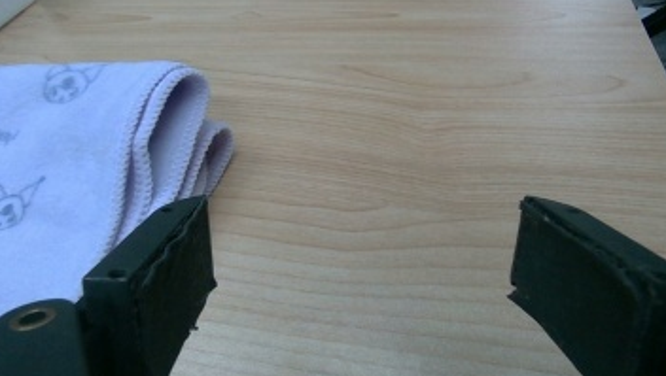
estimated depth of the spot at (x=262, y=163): 18.9 cm.
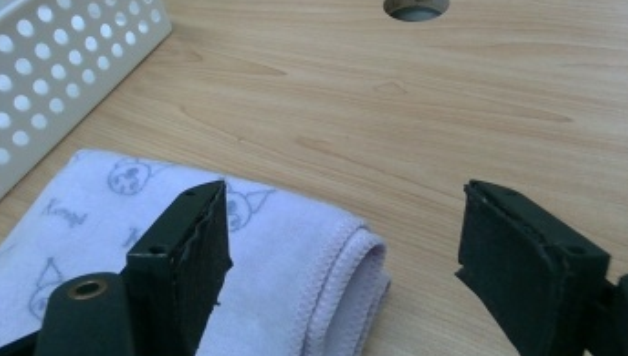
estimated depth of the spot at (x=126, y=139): 25.4 cm.
